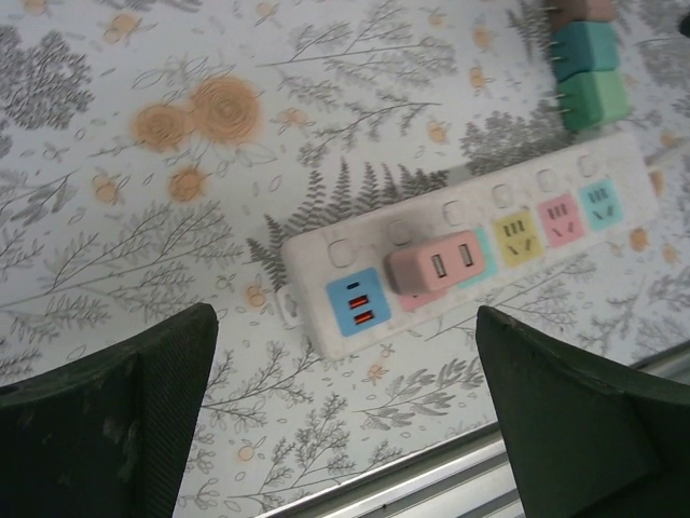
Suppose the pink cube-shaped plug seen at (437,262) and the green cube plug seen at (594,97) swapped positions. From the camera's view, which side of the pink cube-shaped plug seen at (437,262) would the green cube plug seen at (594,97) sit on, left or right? left
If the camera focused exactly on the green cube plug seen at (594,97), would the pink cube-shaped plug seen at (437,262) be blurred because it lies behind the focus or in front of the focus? in front of the focus
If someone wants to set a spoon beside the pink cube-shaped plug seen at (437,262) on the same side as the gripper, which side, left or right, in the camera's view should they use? left
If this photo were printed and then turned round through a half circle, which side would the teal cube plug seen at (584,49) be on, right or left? left
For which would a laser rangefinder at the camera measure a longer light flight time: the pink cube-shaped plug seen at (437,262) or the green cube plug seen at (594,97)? the green cube plug
